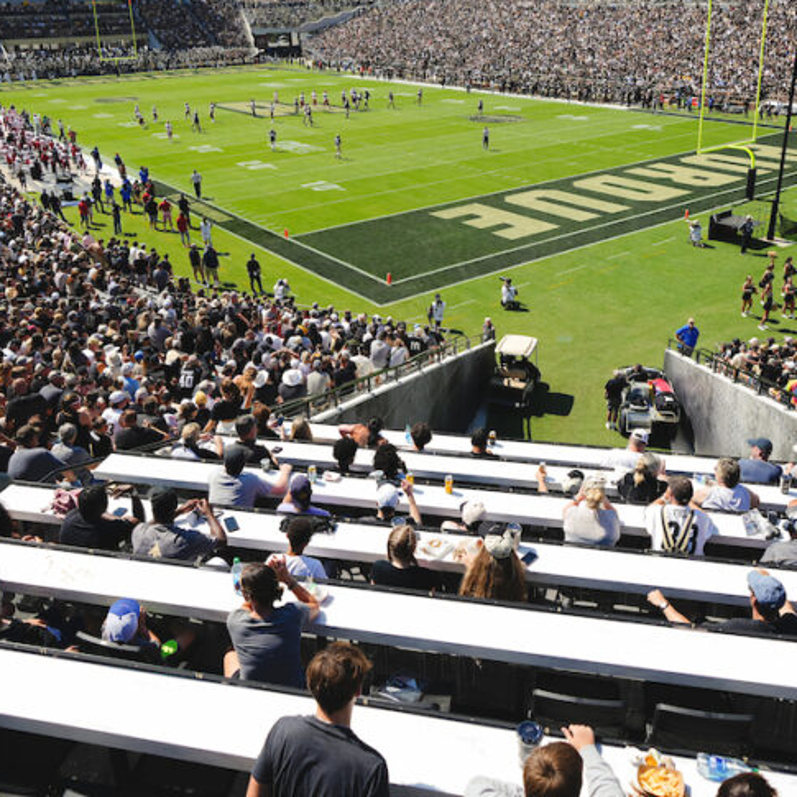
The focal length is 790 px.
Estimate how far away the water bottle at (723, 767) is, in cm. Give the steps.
Edges: (696, 761), (751, 769)
Physical size ≈ 26.9 cm
Size in pixels = √((751 − 696)² + (769 − 761)²) = 56 px
Distance from the camera = focal length × physical size ÷ size in pixels = 790 × 26.9 ÷ 56 = 379.5 cm
